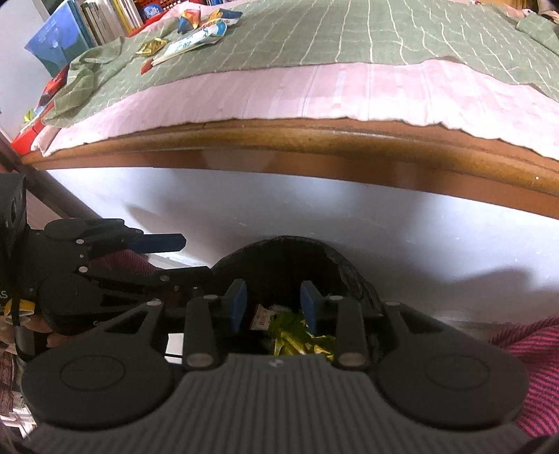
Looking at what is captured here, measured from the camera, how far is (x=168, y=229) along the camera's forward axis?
0.55 m

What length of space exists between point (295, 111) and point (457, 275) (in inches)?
13.79

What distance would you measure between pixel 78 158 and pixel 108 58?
295 millimetres

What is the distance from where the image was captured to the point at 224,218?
1.320 ft

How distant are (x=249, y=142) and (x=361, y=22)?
0.678 feet

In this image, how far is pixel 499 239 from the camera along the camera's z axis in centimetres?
22.7

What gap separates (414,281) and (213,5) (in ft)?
2.70

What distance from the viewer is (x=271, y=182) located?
0.28 m

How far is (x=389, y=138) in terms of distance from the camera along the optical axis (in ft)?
0.46

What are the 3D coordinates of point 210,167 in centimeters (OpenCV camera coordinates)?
(-6.5, -5.4, 24.8)

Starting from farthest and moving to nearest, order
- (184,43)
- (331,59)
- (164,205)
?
1. (164,205)
2. (184,43)
3. (331,59)

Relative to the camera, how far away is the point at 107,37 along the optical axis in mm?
447

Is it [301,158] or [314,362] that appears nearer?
[314,362]

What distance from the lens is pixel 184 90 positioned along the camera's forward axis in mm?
216

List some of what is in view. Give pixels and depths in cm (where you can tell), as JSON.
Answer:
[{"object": "green checked blanket", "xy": [349, 35], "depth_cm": 20.3}, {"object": "black trash bin", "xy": [297, 245], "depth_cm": 38.1}, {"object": "red-and-white wrapper", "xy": [260, 320]}]

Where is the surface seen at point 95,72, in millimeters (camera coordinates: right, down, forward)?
(-364, -301, 362)

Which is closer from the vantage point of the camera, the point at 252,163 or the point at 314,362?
the point at 314,362

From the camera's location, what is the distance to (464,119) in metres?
0.12
